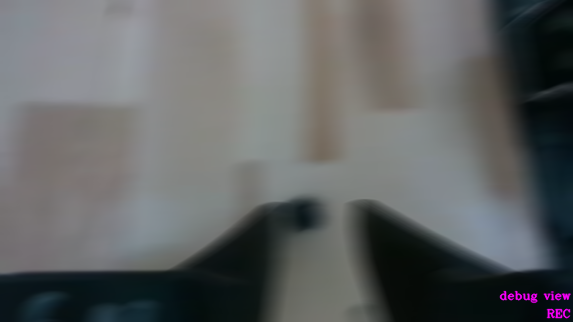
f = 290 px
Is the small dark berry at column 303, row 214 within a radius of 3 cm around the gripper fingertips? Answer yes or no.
yes
